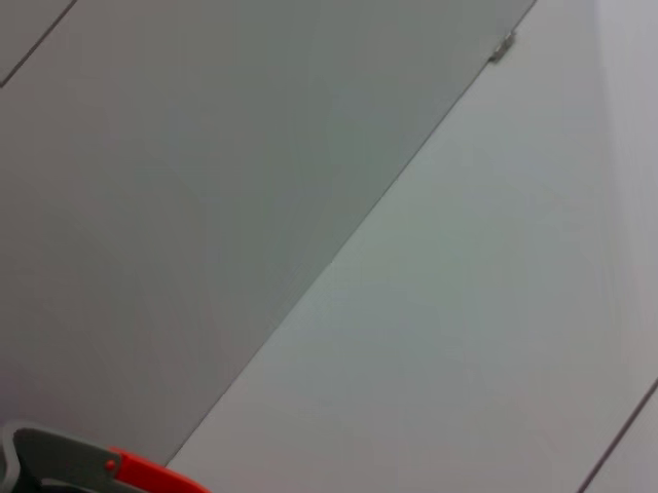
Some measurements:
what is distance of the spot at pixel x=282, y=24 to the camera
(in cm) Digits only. 66.1
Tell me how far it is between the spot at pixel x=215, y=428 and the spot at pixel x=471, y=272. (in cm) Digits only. 38.4
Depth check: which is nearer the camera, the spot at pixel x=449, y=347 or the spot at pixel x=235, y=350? spot at pixel x=449, y=347
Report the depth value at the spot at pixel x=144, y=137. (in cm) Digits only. 63.7
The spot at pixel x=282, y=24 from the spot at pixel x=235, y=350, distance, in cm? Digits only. 40.2
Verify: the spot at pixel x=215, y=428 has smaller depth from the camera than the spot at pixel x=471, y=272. nope
